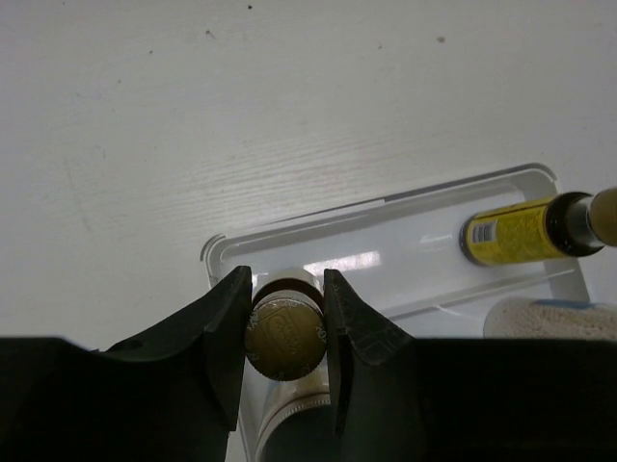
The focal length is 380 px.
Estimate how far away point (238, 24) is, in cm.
33.4
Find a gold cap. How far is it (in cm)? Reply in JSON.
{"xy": [603, 211], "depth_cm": 17.6}
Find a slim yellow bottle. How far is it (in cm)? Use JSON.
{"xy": [571, 223], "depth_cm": 19.7}
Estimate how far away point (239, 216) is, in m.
0.316
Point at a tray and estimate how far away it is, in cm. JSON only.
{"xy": [392, 244], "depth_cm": 30.8}
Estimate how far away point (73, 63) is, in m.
0.327
